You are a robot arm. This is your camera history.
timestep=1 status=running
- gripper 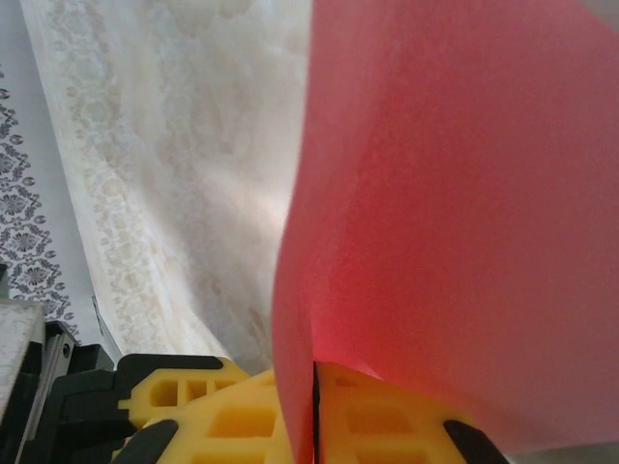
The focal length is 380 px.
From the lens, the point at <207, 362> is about 154mm away.
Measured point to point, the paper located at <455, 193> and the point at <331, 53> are 43mm apart.
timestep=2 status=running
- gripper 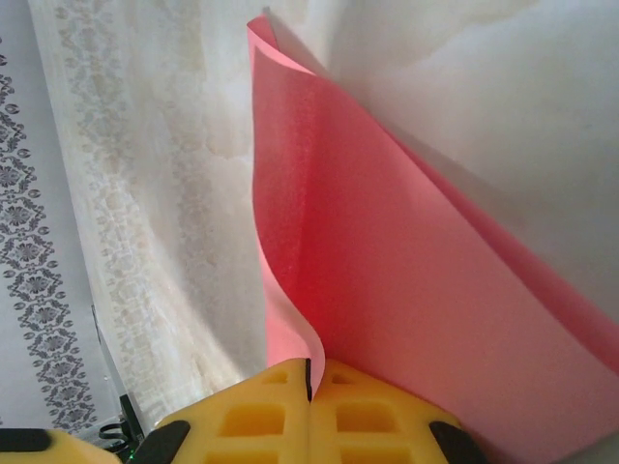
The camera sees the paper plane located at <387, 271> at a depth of 71mm.
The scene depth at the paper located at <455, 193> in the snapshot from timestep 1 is 72mm.
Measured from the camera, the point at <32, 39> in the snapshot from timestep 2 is 484mm away.
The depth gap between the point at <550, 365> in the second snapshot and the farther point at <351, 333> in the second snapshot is 32mm.
